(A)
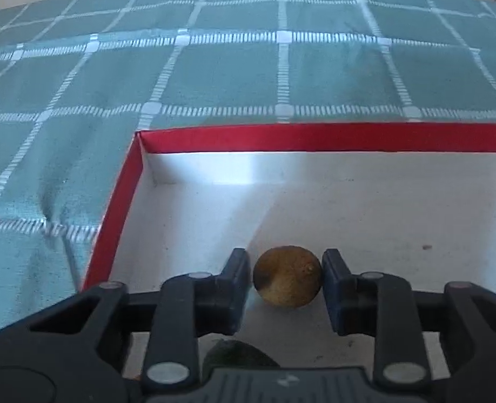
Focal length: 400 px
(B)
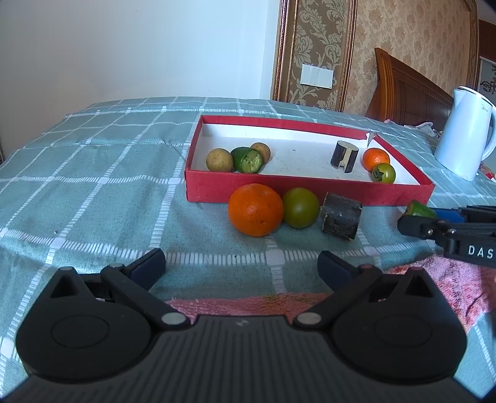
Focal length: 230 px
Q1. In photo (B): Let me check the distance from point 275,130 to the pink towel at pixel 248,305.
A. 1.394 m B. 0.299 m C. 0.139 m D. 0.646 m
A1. B

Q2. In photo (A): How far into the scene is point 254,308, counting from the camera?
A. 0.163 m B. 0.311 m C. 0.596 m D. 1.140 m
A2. A

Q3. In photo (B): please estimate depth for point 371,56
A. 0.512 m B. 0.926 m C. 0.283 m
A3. B

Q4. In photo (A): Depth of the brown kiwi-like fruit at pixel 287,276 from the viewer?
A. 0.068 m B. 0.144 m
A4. B

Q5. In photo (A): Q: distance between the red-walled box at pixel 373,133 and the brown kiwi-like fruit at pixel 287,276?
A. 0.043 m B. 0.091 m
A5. B

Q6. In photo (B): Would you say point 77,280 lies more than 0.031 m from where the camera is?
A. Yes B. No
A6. A

